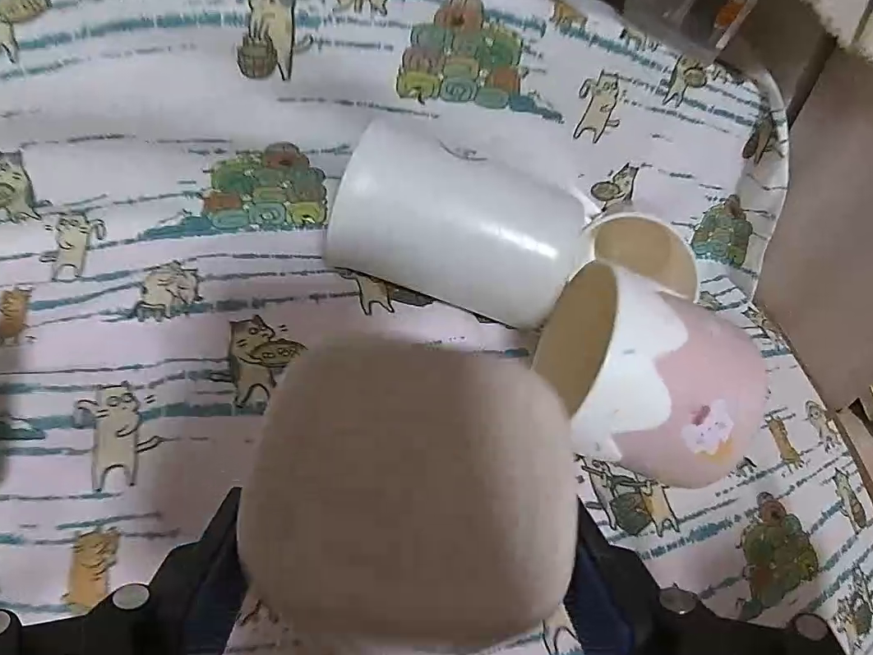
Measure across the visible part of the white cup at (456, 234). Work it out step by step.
Real size: about 7.1 cm
Endpoints: (434, 296), (484, 160)
Apparent size = sqrt((484 - 434)^2 + (296 - 160)^2) = 145 px
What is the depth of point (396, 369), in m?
0.109
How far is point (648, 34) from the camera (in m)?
0.241
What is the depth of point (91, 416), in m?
0.193
